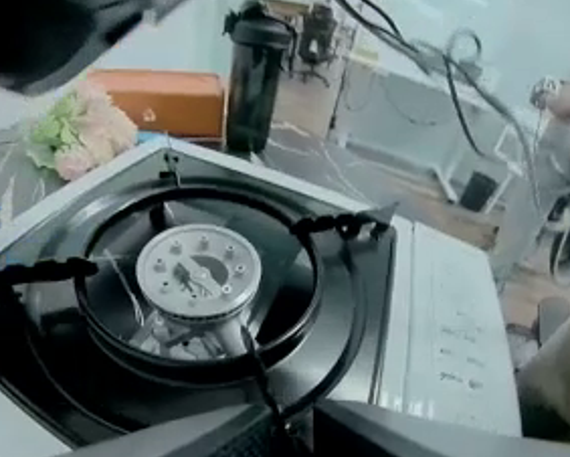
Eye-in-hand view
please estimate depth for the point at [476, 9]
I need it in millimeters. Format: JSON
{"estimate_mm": 1929}
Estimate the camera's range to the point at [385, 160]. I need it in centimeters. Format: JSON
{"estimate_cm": 266.1}
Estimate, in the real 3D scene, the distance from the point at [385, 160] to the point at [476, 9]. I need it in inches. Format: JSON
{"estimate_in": 59.1}
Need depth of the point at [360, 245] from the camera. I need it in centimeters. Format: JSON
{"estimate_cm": 20.3}
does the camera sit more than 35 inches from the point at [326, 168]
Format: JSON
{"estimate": false}
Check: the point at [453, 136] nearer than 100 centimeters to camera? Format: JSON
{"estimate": false}
